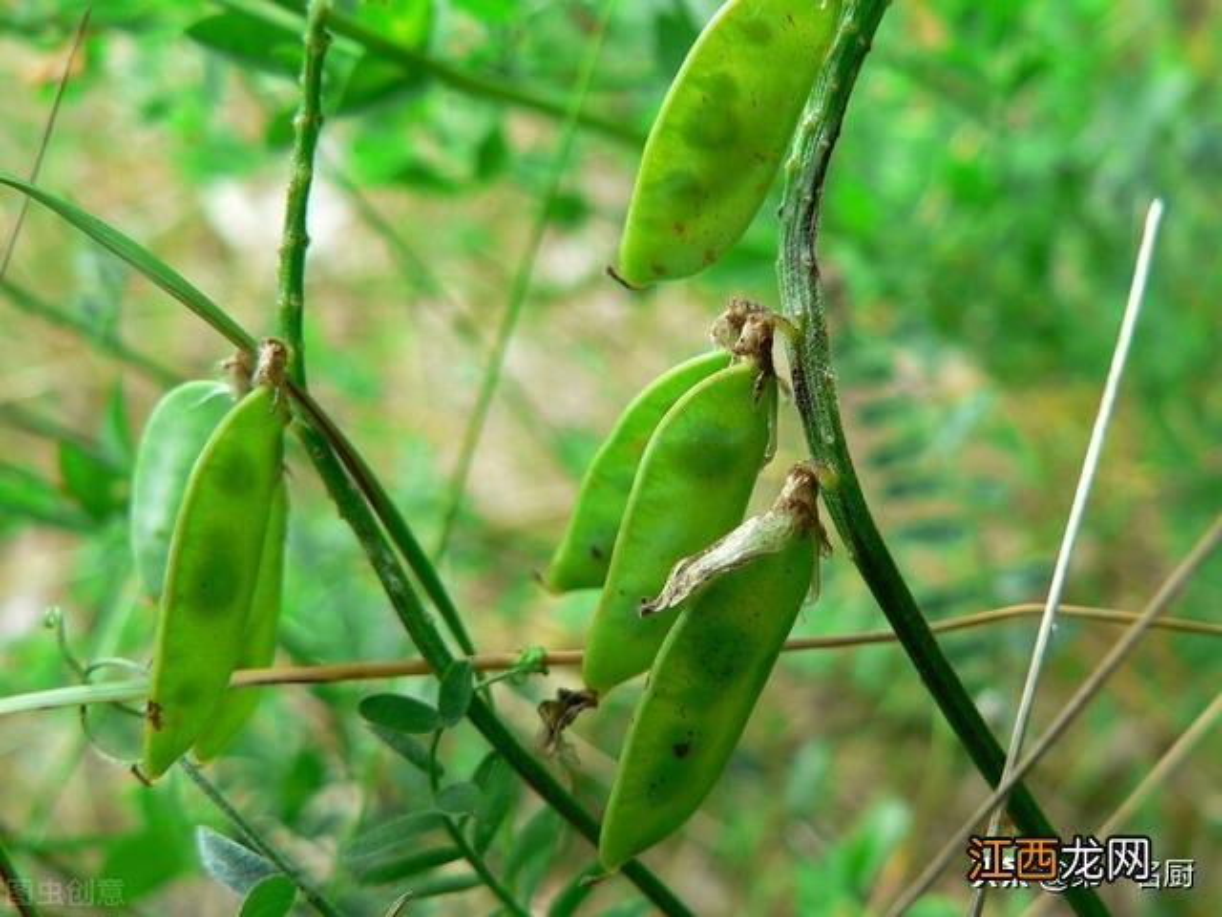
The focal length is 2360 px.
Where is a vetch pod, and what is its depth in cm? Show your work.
Position in the image: (216, 568)
Edge pixels: (159, 774), (273, 342)
Span in the image = sqrt((273 - 159)^2 + (774 - 342)^2) = 447 px
Physical span: about 2.8 cm
Distance = focal length * physical span / span in the image = 2360 * 2.8 / 447 = 14.8 cm
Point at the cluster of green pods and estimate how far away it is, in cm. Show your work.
Position in the image: (686, 575)
Edge pixels: (640, 851), (736, 300)
Span in the image = sqrt((736 - 640)^2 + (851 - 300)^2) = 559 px
Physical span: about 3.5 cm
Distance = focal length * physical span / span in the image = 2360 * 3.5 / 559 = 14.8 cm
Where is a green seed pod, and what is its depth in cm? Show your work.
Position in the image: (713, 671)
Edge pixels: (613, 866), (812, 469)
Span in the image = sqrt((812 - 613)^2 + (866 - 469)^2) = 444 px
Physical span: about 2.8 cm
Distance = focal length * physical span / span in the image = 2360 * 2.8 / 444 = 14.9 cm
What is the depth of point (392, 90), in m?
0.210
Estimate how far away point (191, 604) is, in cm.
14.9
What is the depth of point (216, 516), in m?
0.149
